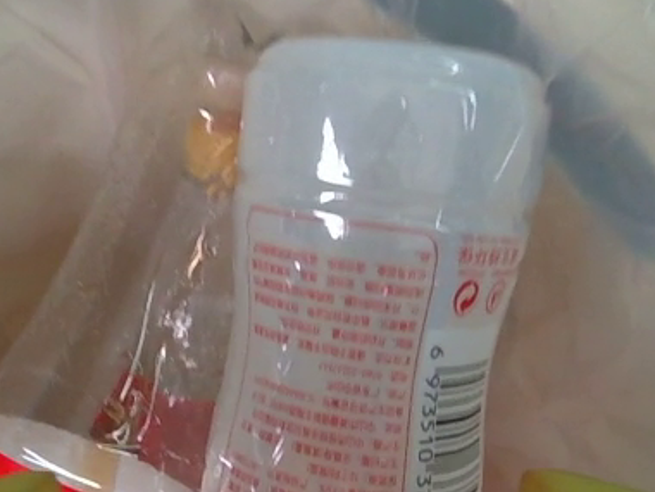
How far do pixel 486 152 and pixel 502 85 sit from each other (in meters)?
0.01

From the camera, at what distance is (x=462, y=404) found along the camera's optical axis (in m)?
0.12

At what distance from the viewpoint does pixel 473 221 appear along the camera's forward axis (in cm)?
10.9

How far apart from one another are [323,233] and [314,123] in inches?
0.68

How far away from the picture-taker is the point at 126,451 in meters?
0.14

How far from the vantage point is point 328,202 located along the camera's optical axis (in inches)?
4.17

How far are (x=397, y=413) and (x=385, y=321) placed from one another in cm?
1.6

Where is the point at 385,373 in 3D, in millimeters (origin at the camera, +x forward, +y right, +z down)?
(109, 9, 21)

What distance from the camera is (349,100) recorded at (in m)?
0.10

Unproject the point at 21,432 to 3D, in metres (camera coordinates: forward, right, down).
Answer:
(0.133, -0.063, 0.038)

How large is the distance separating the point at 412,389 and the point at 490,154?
4.0 cm

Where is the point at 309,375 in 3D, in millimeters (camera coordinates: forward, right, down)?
(110, -3, 21)

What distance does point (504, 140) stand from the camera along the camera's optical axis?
0.11m

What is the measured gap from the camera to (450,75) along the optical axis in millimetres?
104

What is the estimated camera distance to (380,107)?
0.10m

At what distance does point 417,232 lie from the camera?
106mm
